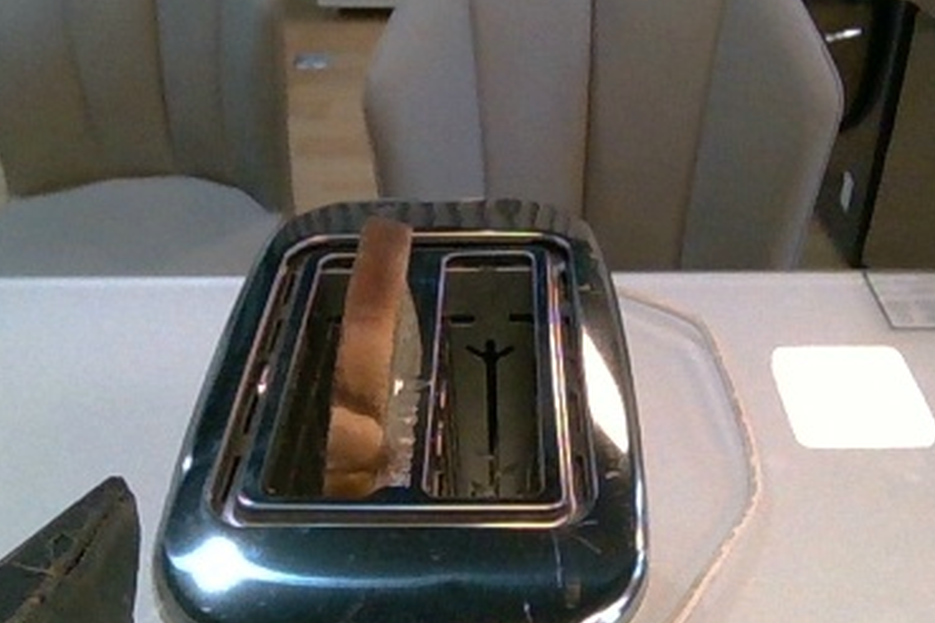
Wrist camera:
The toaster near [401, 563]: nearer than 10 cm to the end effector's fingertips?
No.

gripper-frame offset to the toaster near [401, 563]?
Left: 2.8 cm / down: 14.2 cm / forward: 13.7 cm.

